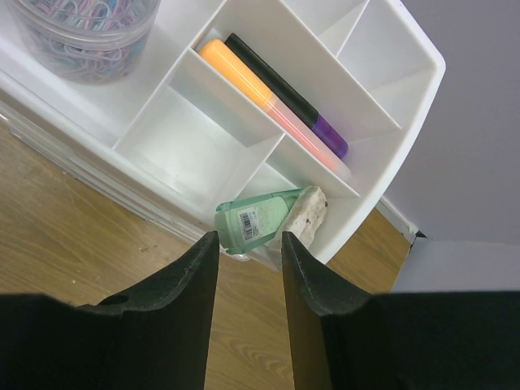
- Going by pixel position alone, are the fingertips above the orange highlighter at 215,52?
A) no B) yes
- A
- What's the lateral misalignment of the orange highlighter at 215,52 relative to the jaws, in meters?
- left 0.016 m
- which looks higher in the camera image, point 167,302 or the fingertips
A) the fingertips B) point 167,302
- A
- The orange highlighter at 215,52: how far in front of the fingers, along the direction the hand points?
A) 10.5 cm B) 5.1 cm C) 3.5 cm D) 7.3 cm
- D
